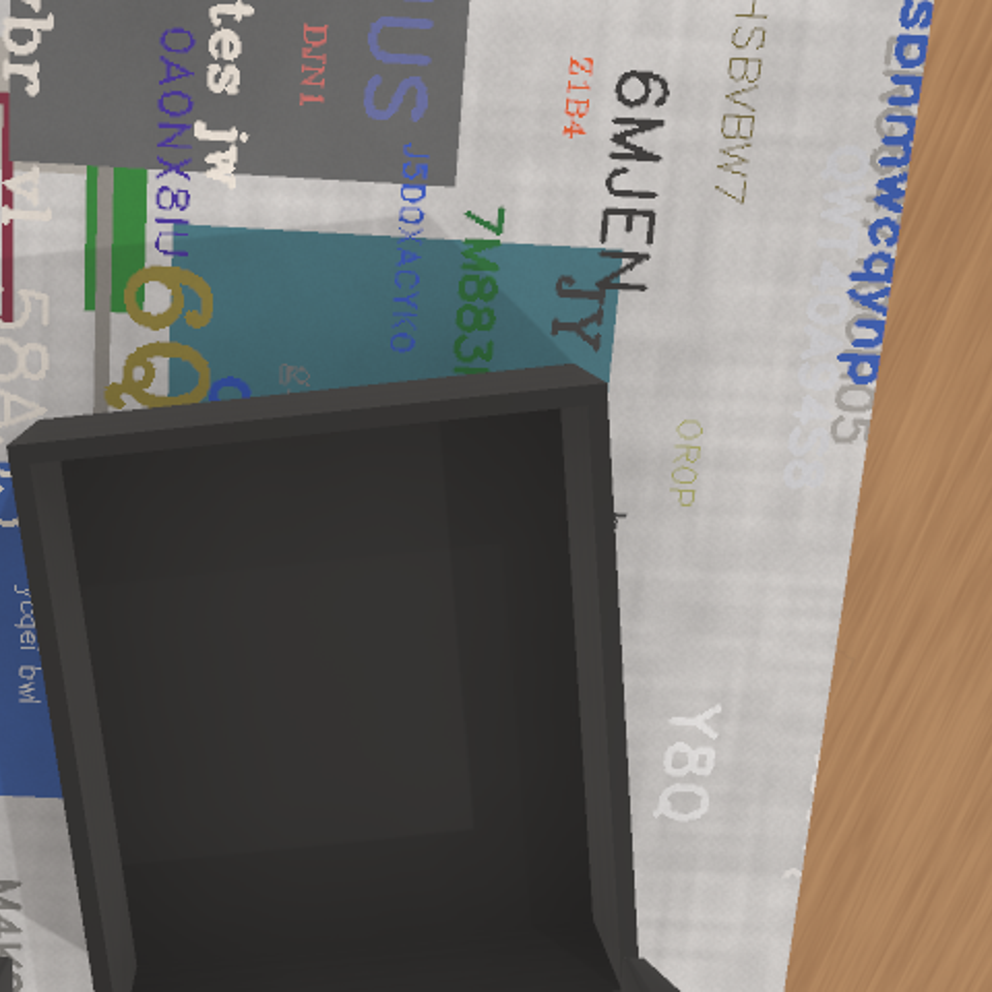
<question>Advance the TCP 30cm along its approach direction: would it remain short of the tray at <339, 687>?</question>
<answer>no</answer>
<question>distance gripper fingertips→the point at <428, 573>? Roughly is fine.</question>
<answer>13cm</answer>
